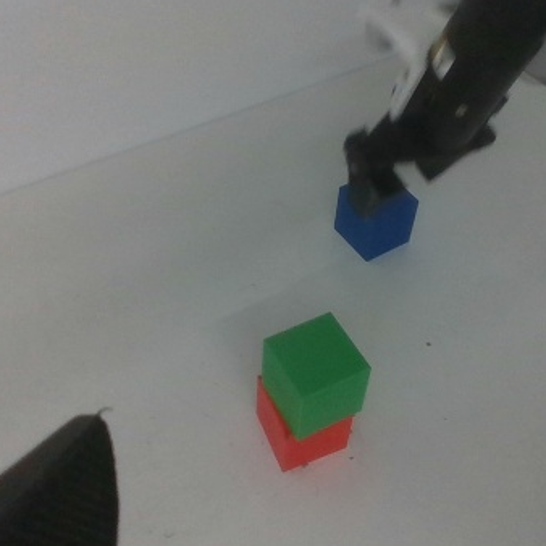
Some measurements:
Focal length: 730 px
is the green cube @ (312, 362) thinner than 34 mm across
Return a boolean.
false
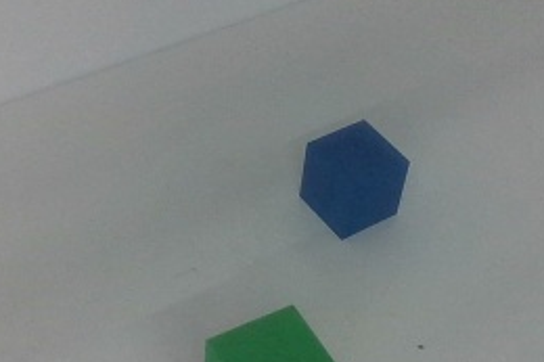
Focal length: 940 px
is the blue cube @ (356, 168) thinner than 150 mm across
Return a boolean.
true
